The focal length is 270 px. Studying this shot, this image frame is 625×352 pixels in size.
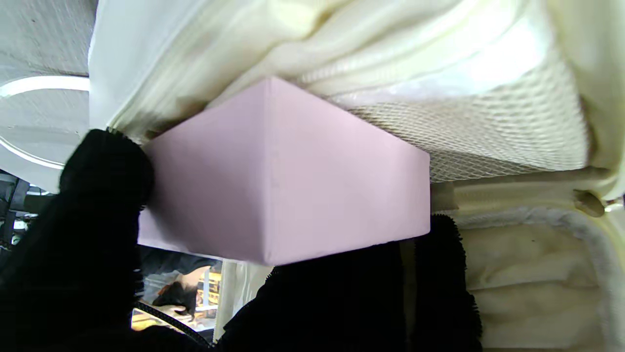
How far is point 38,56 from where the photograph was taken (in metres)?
0.174

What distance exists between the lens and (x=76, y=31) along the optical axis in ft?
0.516

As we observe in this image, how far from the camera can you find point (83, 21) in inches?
5.96
